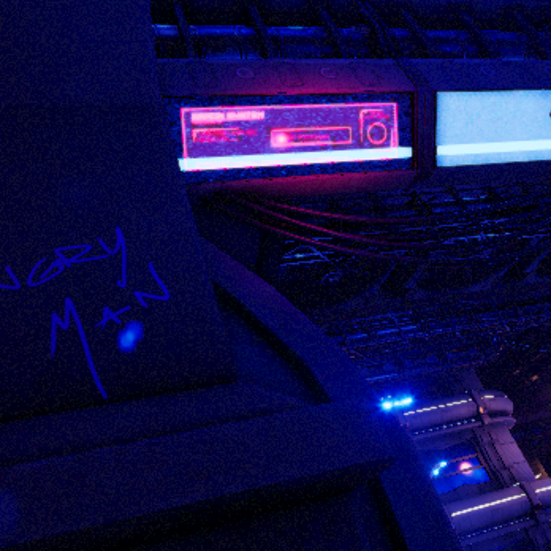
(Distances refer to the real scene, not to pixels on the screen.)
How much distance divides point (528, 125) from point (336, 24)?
441cm

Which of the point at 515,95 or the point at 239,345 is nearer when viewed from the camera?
the point at 239,345

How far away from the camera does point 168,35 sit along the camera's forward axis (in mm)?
8622

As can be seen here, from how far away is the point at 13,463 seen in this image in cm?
328

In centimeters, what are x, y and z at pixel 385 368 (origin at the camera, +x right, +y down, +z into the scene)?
(521, 437, 2638)

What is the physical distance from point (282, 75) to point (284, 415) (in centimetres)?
650

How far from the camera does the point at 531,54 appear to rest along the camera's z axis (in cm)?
1158

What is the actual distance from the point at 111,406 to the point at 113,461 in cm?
88

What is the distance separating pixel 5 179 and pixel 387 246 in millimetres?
5743

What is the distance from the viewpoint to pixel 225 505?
3.29m

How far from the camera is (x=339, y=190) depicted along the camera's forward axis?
9.20 meters

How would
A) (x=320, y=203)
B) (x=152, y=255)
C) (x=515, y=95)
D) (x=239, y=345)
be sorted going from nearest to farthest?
(x=152, y=255) < (x=239, y=345) < (x=515, y=95) < (x=320, y=203)

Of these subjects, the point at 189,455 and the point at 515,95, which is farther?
the point at 515,95

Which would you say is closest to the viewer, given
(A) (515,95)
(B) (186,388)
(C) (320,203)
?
(B) (186,388)

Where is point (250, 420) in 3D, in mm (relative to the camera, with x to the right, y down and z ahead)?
(-190, 968, 3584)

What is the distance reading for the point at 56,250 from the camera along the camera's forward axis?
4719 mm

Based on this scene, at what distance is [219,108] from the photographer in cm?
789

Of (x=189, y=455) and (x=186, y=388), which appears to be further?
(x=186, y=388)

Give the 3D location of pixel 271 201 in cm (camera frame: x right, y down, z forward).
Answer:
(-10, -127, 847)

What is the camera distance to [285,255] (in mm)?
12749

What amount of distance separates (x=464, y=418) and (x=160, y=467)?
2875 centimetres

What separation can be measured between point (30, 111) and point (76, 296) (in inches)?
108

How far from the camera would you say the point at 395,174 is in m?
9.32
